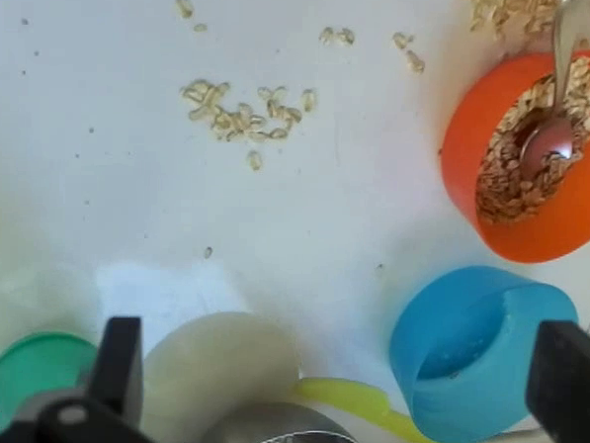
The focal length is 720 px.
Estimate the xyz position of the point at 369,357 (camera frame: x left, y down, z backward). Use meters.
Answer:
(-0.047, 0.088, -0.474)

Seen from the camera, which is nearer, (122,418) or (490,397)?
(122,418)

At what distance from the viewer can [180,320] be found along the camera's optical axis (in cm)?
40.1

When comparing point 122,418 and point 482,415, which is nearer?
point 122,418

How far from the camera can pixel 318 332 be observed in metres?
0.448

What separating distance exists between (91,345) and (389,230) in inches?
7.24

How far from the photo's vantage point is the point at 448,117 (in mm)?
418

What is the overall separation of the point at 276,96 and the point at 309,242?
0.293 feet

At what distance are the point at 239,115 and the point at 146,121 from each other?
0.048 m

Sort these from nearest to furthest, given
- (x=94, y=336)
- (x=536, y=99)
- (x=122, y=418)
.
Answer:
1. (x=122, y=418)
2. (x=94, y=336)
3. (x=536, y=99)

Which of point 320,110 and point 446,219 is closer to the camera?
point 320,110

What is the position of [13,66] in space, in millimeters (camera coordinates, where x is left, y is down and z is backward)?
(125, -69, -313)

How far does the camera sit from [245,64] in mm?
357

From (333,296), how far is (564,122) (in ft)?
0.531

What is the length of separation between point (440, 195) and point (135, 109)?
190mm

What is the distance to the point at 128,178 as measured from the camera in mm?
354

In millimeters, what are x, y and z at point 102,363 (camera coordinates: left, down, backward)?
(35, 26, -129)

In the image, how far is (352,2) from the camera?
368mm

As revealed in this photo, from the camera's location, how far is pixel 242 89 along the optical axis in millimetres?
361

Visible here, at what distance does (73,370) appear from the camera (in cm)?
34.5

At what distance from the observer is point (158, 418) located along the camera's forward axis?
0.426m

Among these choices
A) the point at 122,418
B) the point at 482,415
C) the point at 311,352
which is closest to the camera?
the point at 122,418

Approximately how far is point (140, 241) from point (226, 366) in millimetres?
104
